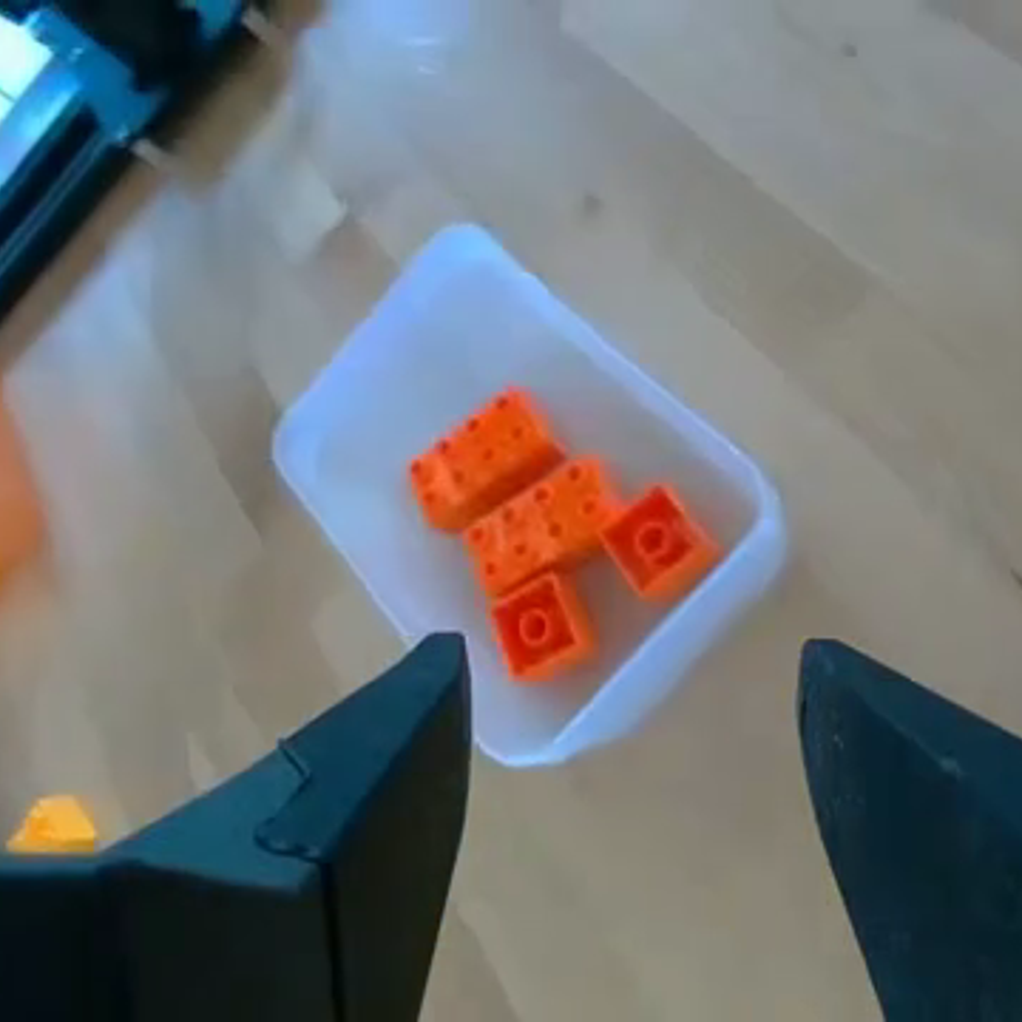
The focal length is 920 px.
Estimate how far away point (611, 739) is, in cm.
35.1
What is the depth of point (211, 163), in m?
0.580
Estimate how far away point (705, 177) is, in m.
0.397
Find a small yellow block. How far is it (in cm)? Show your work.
Pixel: (46, 824)
Edge pixels: (21, 824), (92, 824)
Span in the image = 92 − 21 = 71 px
Real span ≈ 3.5 cm
Distance from the camera = focal length × real span ÷ span in the image = 920 × 3.5 ÷ 71 = 45.4 cm
